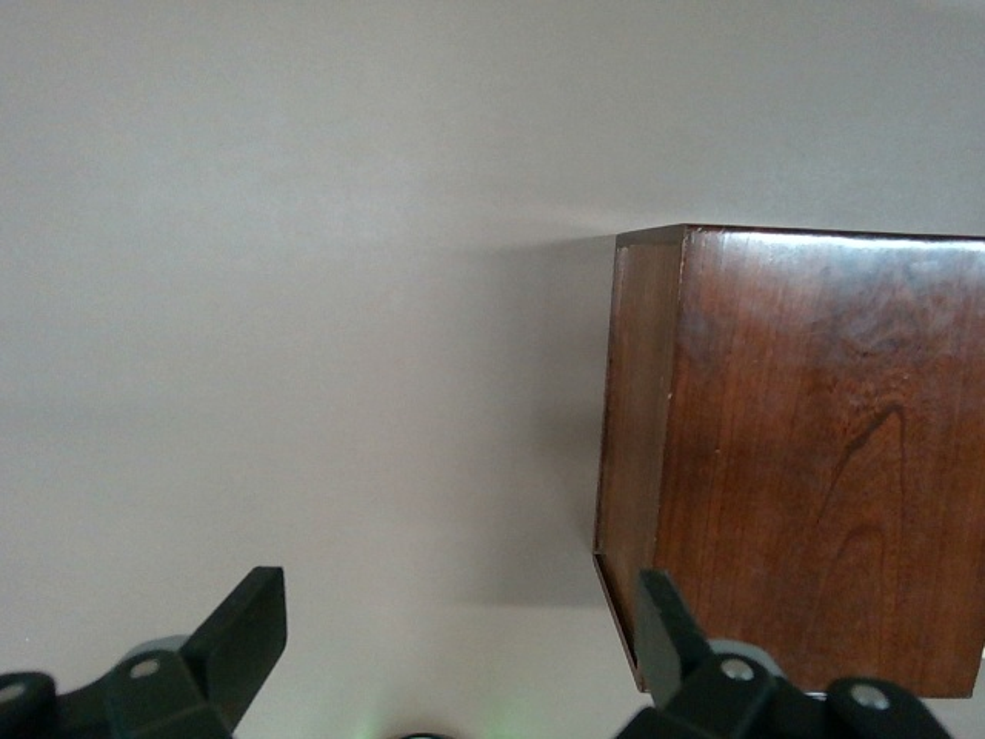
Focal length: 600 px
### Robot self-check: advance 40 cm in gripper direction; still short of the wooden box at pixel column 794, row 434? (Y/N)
N.

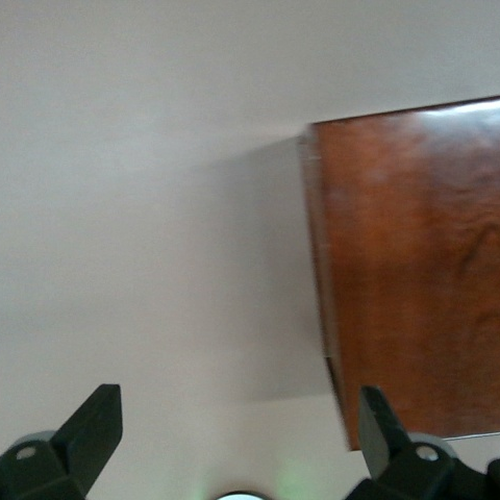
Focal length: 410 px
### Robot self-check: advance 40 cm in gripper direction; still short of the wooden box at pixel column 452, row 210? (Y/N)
N.

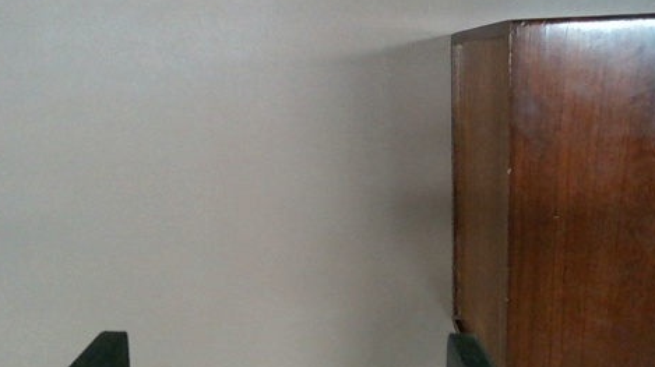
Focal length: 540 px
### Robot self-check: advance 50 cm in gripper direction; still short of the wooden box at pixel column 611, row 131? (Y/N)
N.

